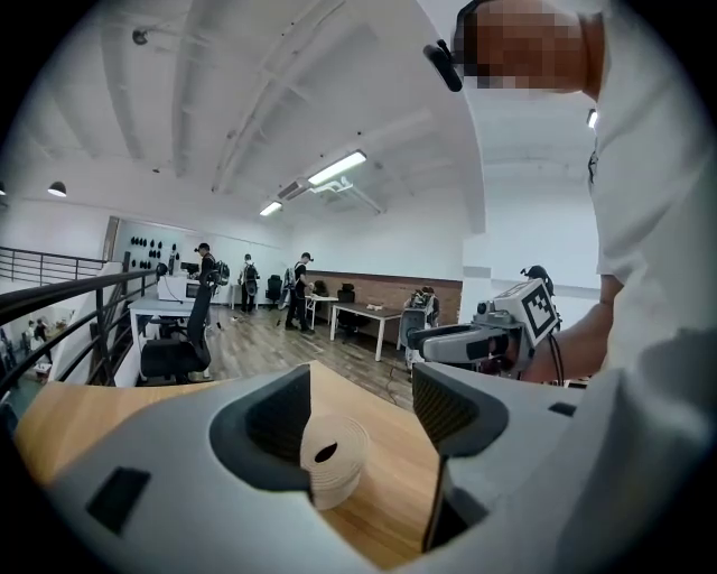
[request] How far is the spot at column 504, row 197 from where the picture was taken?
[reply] 6.7 feet
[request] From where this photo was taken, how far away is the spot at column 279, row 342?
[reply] 8.8 feet
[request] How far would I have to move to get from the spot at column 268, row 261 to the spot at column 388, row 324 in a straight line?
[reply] 14.5 feet
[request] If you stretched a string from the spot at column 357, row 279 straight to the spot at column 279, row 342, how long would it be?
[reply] 6.9 feet
